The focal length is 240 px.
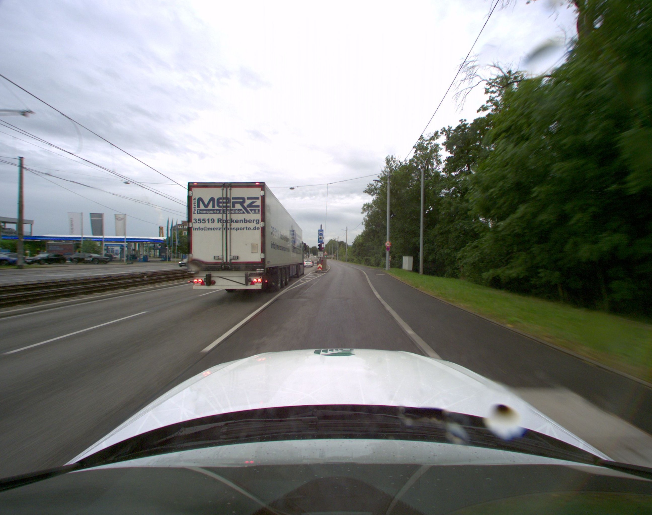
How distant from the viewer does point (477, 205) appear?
10292 millimetres

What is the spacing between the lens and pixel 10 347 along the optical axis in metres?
4.37

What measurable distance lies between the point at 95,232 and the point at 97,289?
38.8 meters

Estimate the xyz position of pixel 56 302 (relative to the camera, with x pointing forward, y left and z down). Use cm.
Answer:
(836, 937, 158)

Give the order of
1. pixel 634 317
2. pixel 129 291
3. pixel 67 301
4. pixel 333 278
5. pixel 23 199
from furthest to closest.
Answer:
pixel 23 199
pixel 333 278
pixel 129 291
pixel 67 301
pixel 634 317

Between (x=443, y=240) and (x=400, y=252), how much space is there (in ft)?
25.7

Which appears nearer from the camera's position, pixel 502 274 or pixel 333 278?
pixel 502 274

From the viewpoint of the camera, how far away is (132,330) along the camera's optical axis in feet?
17.4

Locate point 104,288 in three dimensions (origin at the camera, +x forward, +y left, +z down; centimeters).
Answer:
(1229, 1139, 160)

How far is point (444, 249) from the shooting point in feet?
81.5

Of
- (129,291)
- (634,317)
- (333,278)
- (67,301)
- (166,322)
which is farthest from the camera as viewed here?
(333,278)

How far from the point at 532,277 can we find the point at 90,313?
15986 mm

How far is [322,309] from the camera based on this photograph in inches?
290

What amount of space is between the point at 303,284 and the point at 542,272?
35.8 ft

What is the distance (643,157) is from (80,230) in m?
58.4

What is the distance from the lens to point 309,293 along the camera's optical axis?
1065 centimetres

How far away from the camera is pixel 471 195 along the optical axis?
11.2 metres

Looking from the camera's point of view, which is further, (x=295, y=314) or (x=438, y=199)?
(x=438, y=199)

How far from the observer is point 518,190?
8.99m

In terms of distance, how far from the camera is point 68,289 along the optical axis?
12.0 metres

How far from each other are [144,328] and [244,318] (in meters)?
2.13

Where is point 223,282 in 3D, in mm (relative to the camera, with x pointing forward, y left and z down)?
(7672, 3379, 816)

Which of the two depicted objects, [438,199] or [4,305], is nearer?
[4,305]
